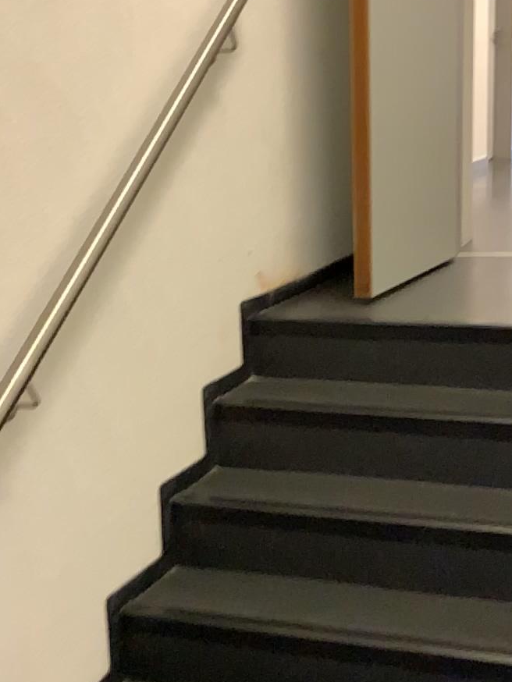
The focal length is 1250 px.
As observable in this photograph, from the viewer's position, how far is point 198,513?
290cm

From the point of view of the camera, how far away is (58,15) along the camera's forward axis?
7.91 feet

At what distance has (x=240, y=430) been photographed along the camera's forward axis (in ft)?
10.2

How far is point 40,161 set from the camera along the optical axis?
238cm

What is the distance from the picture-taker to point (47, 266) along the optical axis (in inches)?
94.8

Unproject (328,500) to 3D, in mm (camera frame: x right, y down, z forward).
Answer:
(164, 366, 2838)

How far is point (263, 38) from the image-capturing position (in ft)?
11.3

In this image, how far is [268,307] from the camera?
137 inches

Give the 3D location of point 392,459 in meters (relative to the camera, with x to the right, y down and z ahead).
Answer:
(0.32, 0.28, 2.93)

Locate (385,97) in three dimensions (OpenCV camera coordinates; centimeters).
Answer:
(37, -69, 355)

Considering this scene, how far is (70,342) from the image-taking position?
2482mm

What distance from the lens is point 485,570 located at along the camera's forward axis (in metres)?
2.66
